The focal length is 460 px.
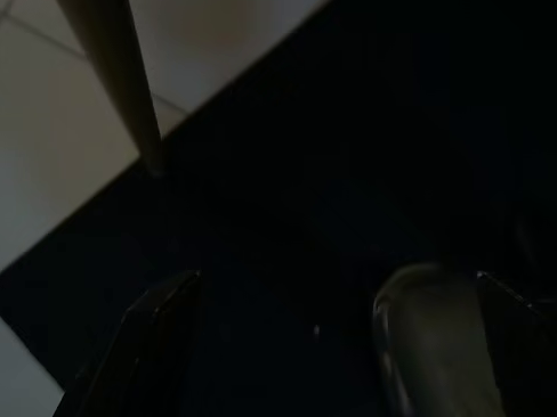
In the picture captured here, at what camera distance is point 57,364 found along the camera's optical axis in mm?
689

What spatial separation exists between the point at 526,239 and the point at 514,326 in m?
0.666

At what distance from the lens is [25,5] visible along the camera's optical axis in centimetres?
73.6

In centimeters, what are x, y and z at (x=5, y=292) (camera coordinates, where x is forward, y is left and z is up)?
(69.9, 39.8, -12.3)

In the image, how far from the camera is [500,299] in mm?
96

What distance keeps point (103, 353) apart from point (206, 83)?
0.673m

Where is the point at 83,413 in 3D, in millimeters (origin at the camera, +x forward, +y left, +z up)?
(67, 28, -29)

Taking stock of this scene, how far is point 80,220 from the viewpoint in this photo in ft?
2.317

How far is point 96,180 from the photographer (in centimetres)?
70.9

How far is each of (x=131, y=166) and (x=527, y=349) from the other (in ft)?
2.247

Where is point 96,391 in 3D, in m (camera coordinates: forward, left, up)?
(0.069, 0.027, -0.027)

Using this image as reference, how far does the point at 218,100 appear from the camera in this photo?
2.326 feet

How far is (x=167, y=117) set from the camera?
71.0cm

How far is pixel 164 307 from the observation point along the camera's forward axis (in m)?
0.087

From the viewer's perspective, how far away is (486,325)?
10.4 centimetres
